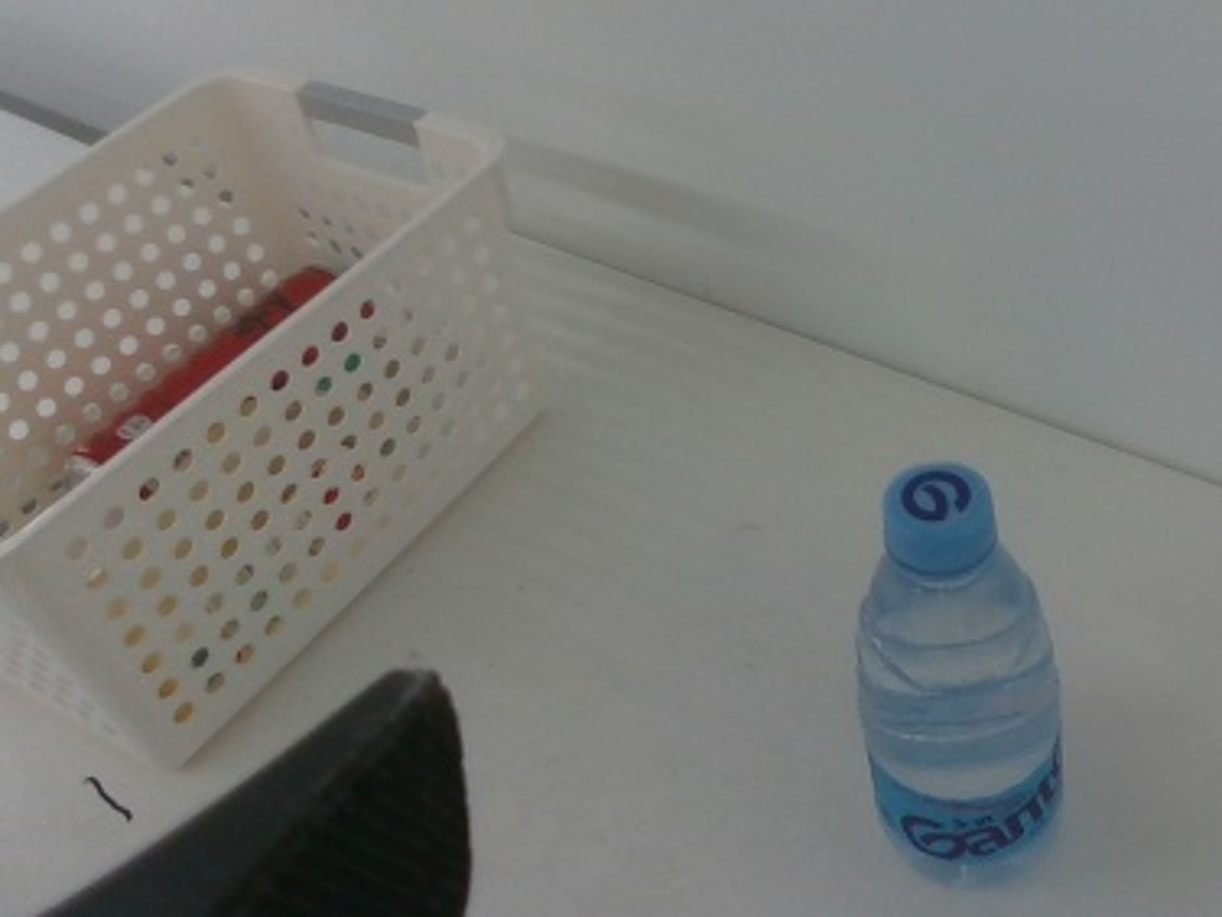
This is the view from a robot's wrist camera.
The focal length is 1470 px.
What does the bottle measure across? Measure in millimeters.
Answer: 58mm
